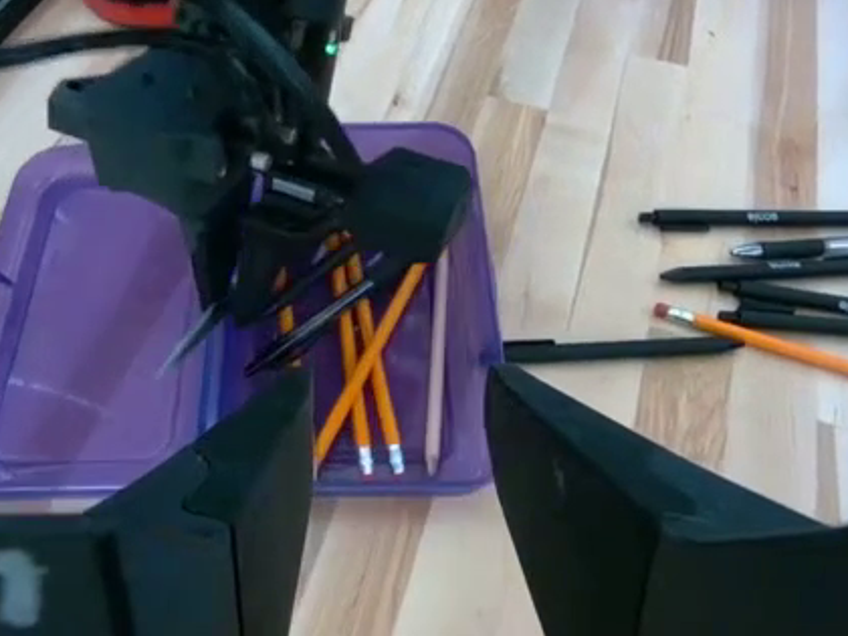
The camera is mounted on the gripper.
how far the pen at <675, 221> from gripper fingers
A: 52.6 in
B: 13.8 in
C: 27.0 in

B

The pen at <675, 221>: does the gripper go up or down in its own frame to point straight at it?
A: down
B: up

A

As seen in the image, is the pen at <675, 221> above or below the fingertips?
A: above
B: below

A

